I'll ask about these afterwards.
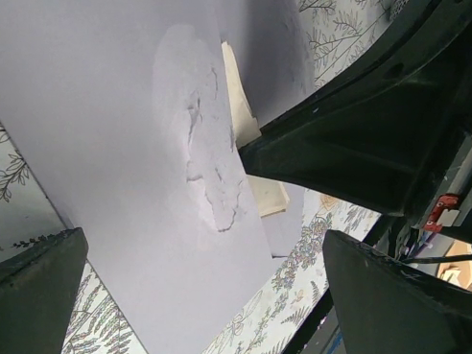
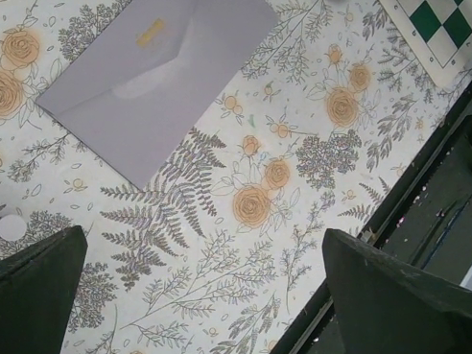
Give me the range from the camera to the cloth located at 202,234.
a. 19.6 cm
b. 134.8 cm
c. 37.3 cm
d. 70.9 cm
c. 37.3 cm
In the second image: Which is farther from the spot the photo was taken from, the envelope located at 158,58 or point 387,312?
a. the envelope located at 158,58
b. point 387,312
a. the envelope located at 158,58
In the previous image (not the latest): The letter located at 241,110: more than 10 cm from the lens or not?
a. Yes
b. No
a. Yes
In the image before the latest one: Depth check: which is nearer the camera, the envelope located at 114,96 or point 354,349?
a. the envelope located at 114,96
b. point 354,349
b. point 354,349
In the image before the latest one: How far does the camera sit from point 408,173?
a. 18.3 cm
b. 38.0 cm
a. 18.3 cm
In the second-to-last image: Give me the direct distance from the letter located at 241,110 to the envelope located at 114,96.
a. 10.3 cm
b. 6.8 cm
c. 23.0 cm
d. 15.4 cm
b. 6.8 cm
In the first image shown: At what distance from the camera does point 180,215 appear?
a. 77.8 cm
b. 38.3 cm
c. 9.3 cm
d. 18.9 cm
d. 18.9 cm
